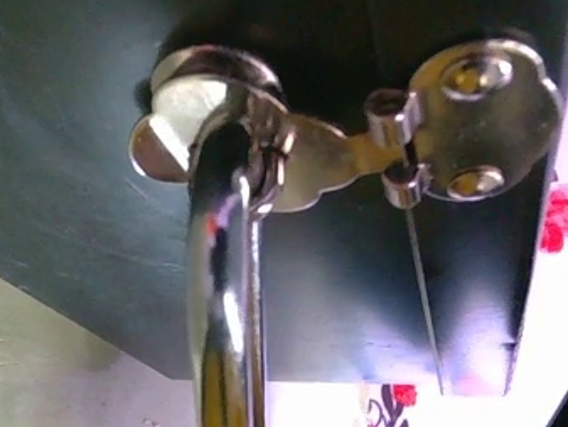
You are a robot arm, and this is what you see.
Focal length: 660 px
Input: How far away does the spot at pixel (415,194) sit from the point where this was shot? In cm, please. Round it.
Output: Somewhere near 7 centimeters.
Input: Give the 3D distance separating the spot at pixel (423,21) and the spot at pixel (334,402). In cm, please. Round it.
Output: Somewhere around 40 centimeters.
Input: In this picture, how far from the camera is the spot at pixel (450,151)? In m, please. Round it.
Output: 0.06 meters, roughly.
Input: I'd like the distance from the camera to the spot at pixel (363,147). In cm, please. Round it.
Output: The depth is 7 centimeters.
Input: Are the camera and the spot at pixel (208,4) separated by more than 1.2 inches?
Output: yes
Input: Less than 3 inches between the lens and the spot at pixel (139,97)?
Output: yes
